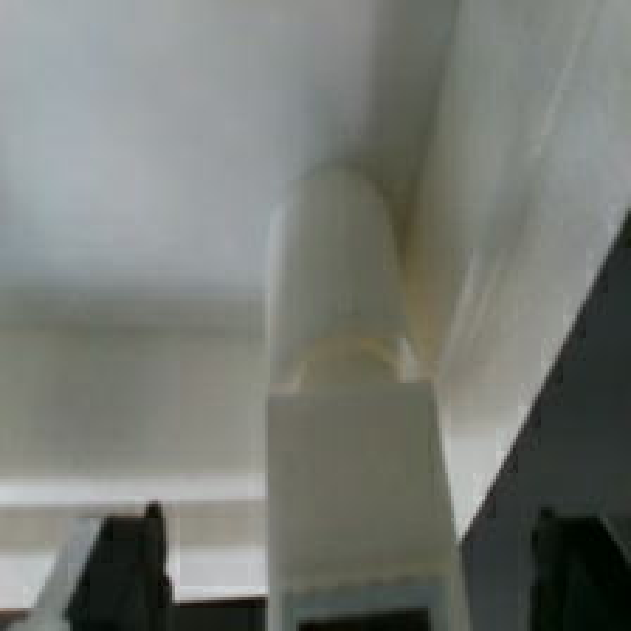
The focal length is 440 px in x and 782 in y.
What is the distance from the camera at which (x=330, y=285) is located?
0.092 metres

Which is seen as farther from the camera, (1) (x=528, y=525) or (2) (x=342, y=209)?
(1) (x=528, y=525)

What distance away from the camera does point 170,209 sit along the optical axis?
0.103 metres

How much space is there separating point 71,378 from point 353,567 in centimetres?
8.6

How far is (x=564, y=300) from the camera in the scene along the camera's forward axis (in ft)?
0.294

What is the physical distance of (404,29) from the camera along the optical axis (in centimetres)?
8.8

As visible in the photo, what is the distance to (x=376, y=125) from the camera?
9.8 cm

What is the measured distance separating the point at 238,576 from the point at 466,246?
8.7 centimetres

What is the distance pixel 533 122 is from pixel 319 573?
0.167ft

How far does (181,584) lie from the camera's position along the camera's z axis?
0.427ft

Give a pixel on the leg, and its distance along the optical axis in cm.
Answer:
(353, 367), 8.7 cm

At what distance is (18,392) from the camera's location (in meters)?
0.112

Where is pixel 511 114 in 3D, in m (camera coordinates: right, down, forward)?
(0.030, -0.018, 0.071)

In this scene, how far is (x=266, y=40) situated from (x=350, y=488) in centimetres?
5.1

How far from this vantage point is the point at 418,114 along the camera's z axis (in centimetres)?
9.7

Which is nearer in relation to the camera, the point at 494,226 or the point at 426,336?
the point at 494,226

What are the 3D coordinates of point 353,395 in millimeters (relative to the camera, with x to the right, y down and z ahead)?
(6, 9, 81)

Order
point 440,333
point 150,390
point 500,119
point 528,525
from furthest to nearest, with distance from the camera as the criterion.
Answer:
point 528,525, point 150,390, point 440,333, point 500,119
